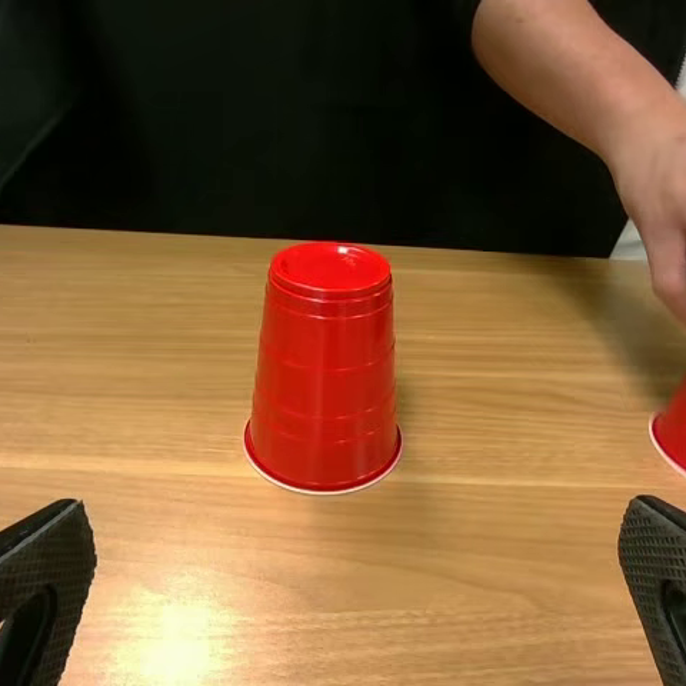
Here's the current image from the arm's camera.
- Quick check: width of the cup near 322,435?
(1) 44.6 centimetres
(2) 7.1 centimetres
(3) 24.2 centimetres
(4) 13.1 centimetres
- 2
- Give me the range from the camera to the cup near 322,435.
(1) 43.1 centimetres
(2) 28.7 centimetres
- 2
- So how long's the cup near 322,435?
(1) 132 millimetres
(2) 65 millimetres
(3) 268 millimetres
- 1
